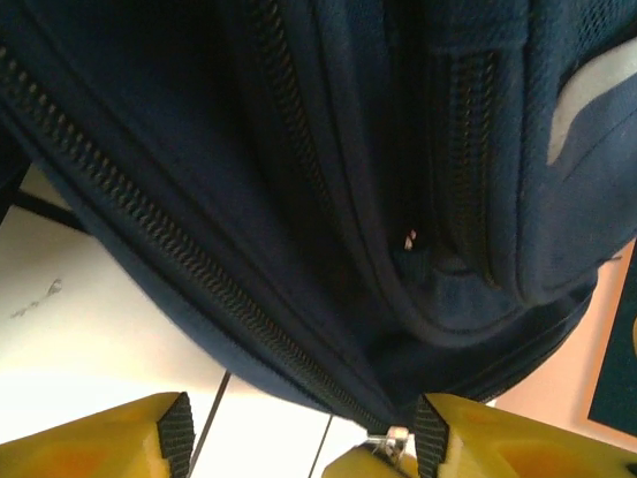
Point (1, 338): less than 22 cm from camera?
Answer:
yes
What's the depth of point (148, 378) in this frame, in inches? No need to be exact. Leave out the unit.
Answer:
6
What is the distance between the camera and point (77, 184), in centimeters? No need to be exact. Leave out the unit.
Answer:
7
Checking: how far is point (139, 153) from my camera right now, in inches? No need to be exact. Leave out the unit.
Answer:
3
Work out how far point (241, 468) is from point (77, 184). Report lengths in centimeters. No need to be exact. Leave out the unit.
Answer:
17
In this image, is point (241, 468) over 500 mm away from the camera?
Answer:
no
